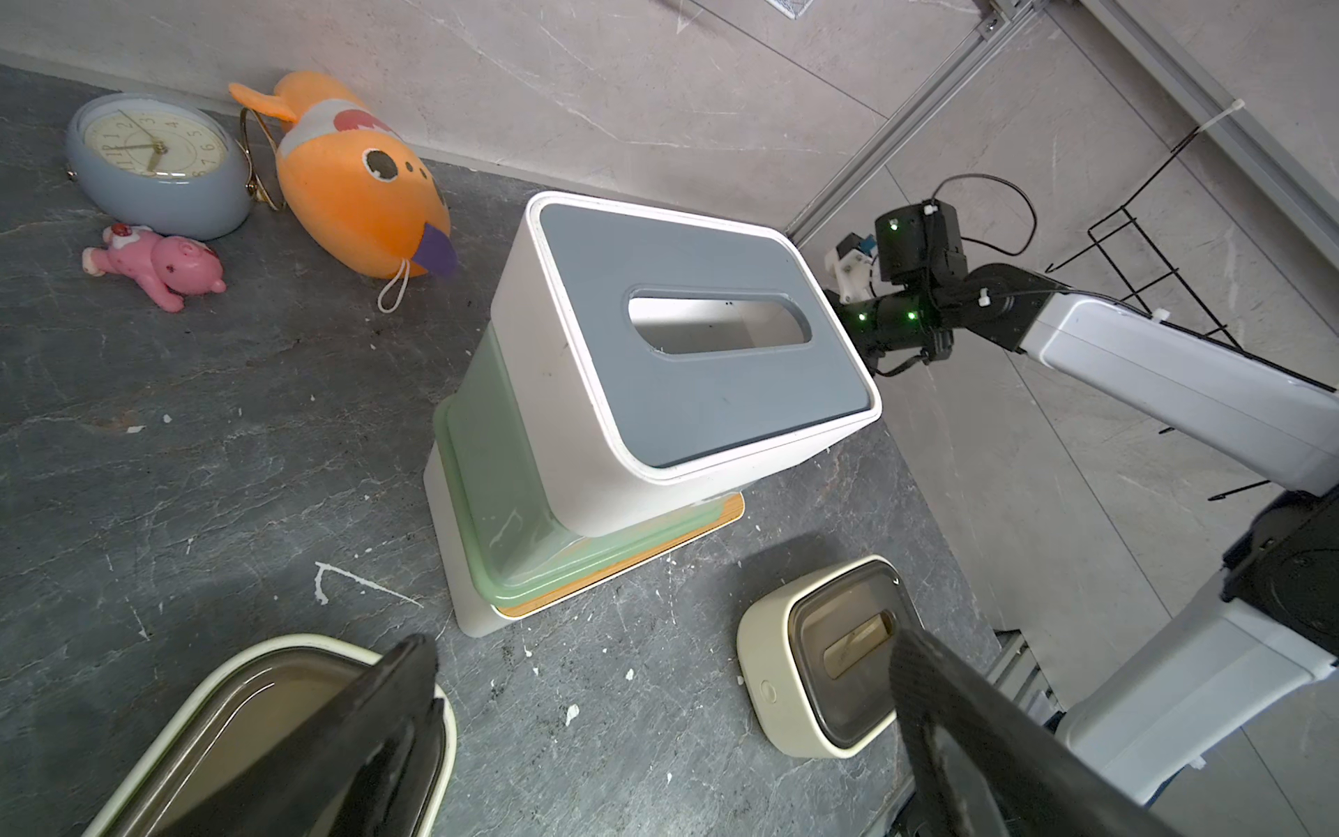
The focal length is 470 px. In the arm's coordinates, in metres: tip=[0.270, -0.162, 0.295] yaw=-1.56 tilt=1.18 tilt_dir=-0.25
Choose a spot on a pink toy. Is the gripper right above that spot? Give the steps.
Pink toy: pixel (174, 263)
Spot straight below the gripper: (455, 729)
Offset right in the picture ~ -0.228 m
Offset up in the picture ~ 0.233 m
Picture right, in the arm's axes = (cos(yaw), sin(yaw)) = (cos(-1.56), sin(-1.56)) = (0.011, -1.000)
Picture up, in the arm's axes = (-sin(yaw), cos(yaw)) = (1.000, 0.011)
Move = offset right * picture right + offset up * picture up = -0.228 * (0.011, -1.000) + 0.233 * (1.000, 0.011) = (0.230, 0.231) m
Target = tip + move = (0.270, -0.162) + (0.230, 0.231) = (0.500, 0.069) m
Distance to move = sqrt(0.230**2 + 0.231**2) = 0.326 m
Lined up (within 0.02 m)? 0.326 >= 0.02, so no
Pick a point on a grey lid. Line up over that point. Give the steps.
Grey lid: pixel (694, 405)
Spot straight below the gripper: (455, 729)
Offset right in the picture ~ 0.029 m
Offset up in the picture ~ 0.090 m
Picture right, in the arm's axes = (cos(yaw), sin(yaw)) = (cos(-1.56), sin(-1.56)) = (0.011, -1.000)
Picture up, in the arm's axes = (-sin(yaw), cos(yaw)) = (1.000, 0.011)
Move = offset right * picture right + offset up * picture up = 0.029 * (0.011, -1.000) + 0.090 * (1.000, 0.011) = (0.090, -0.028) m
Target = tip + move = (0.270, -0.162) + (0.090, -0.028) = (0.360, -0.190) m
Distance to move = sqrt(0.090**2 + (-0.028)**2) = 0.094 m
Lined up before the move (within 0.02 m)? 0.094 >= 0.02, so no
